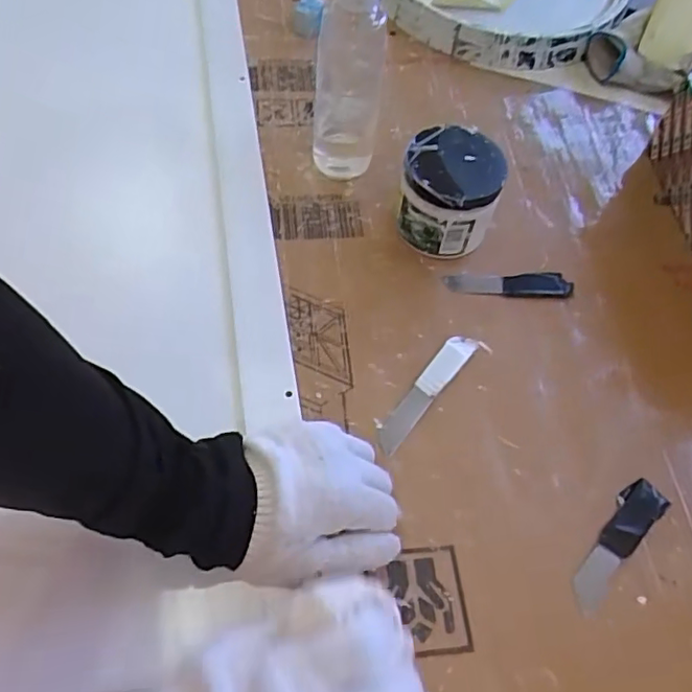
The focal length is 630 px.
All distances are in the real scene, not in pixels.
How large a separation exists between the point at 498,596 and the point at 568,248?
0.295 metres

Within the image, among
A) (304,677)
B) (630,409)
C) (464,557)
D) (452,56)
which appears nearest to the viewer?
(304,677)

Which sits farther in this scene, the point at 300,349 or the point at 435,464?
the point at 300,349

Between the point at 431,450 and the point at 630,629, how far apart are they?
0.543 feet

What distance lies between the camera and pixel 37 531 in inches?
15.41

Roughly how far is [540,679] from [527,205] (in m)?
0.381

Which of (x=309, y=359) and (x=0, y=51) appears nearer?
(x=309, y=359)

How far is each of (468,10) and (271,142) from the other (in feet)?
0.842

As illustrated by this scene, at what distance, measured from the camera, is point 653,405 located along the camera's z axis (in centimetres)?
46.8

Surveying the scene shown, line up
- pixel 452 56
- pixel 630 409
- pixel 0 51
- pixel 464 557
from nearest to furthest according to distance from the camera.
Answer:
pixel 464 557, pixel 630 409, pixel 452 56, pixel 0 51

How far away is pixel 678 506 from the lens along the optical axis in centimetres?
43.1

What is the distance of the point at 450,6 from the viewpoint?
638mm

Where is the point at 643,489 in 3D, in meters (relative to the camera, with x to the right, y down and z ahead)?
(0.205, 0.099, 0.434)

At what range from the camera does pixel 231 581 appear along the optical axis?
0.385 m

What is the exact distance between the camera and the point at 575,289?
0.521 meters

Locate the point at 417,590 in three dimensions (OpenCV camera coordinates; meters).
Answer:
(0.045, 0.155, 0.399)

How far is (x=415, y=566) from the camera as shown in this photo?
0.406 metres

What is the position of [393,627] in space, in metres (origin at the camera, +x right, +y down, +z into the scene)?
(0.026, 0.152, 0.339)

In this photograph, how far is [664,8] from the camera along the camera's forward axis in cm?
61.2

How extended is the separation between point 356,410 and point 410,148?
0.208 metres

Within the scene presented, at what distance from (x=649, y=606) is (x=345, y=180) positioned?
0.408 m

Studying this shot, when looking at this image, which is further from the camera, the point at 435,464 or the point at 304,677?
the point at 435,464

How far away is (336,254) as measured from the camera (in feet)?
1.746
